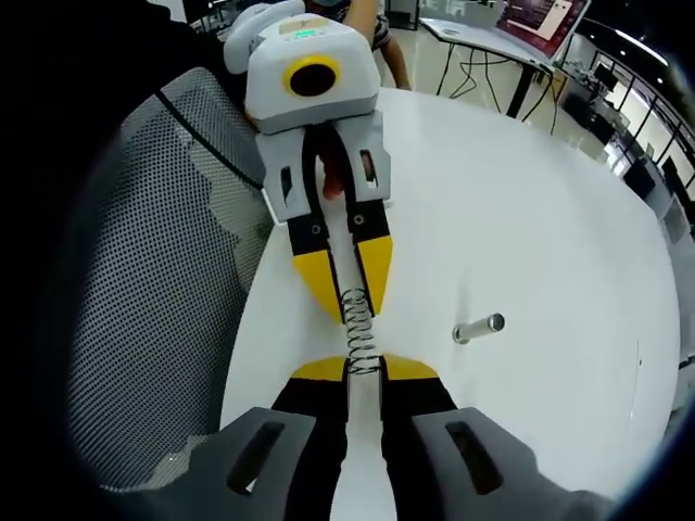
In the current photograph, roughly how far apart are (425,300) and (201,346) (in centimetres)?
20.5

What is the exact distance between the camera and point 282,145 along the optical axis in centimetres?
12.2

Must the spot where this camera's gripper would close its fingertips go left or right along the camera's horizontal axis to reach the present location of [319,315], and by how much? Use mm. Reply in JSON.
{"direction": "left", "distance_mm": 34}

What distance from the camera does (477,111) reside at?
0.342 meters

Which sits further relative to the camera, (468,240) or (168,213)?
(468,240)

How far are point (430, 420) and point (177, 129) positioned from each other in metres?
0.230

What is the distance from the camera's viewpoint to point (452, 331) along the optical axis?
173 millimetres

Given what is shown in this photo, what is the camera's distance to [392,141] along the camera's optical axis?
28.2 cm

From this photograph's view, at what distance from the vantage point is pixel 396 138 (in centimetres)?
28.6

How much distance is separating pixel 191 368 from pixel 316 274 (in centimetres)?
15.4

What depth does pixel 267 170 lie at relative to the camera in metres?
0.124

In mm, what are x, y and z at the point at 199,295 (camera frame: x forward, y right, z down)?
(165, -136, 33)

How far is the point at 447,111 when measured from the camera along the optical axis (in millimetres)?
332

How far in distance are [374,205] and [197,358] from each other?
19.8cm

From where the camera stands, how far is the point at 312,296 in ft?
0.627

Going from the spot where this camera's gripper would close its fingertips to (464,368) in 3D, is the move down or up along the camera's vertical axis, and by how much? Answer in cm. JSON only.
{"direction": "down", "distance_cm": 2.9}

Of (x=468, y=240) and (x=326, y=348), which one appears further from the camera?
(x=468, y=240)

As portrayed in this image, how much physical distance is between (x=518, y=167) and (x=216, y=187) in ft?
1.282

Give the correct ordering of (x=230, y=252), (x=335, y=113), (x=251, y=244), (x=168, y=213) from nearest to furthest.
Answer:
(x=335, y=113) → (x=168, y=213) → (x=230, y=252) → (x=251, y=244)

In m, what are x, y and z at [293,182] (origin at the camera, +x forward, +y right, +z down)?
(0.126, -0.036, -0.044)

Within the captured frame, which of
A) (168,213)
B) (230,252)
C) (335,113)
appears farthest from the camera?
(230,252)

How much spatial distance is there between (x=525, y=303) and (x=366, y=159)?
197 millimetres

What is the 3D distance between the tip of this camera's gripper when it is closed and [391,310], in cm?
6.6

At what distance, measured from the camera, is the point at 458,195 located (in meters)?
0.237

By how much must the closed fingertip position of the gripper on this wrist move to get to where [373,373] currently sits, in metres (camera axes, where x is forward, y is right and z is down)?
(0.035, 0.009, 0.027)

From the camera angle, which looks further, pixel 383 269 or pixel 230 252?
pixel 230 252

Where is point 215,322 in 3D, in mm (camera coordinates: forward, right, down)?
(181, -131, 61)
